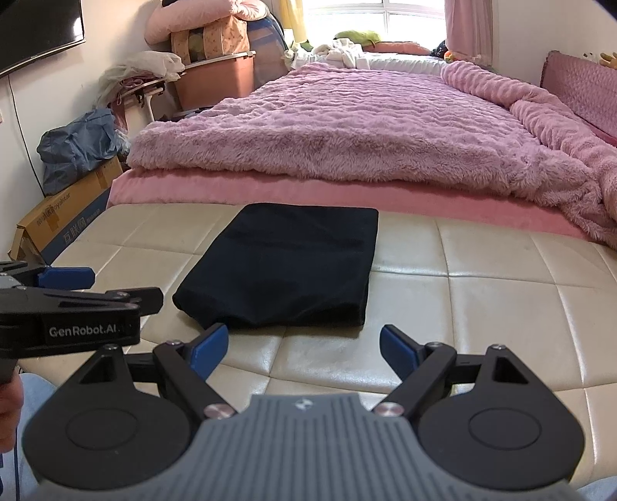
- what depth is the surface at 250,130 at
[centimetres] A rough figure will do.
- The distance between the lens and the surface at 250,130 is 57 centimetres.
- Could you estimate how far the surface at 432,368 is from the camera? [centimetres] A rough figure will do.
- The distance between the lens and the surface at 432,368 is 7 centimetres.
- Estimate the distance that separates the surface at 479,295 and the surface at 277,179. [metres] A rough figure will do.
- The direct distance between the surface at 479,295 and the surface at 277,179 works out to 0.44 metres.
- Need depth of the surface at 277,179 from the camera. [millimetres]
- Seen from the camera, the surface at 277,179 lies at a depth of 583 millimetres.
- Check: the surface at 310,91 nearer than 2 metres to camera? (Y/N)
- Y
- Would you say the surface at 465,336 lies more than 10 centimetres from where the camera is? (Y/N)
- Y
